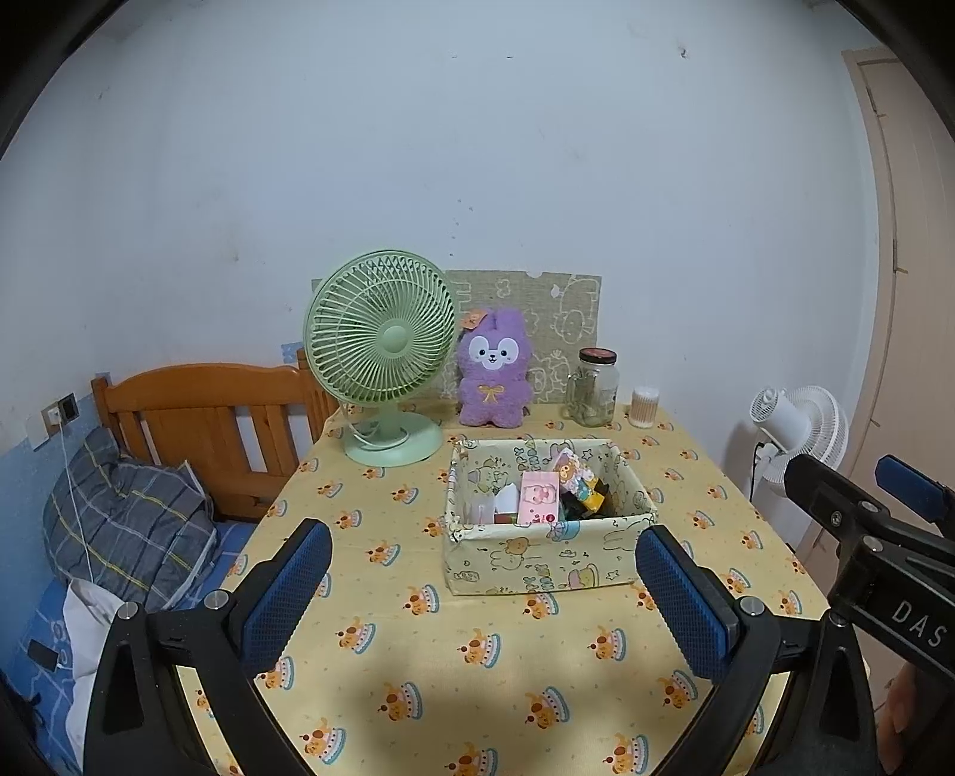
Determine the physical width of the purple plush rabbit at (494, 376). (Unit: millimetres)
132 millimetres
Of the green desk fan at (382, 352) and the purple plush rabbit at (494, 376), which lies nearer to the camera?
the green desk fan
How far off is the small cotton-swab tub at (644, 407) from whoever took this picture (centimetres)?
66.2 centimetres
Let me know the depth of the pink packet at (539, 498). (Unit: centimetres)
35.7 centimetres
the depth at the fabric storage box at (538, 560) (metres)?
0.309 metres
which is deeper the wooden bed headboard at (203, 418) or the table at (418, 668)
the wooden bed headboard
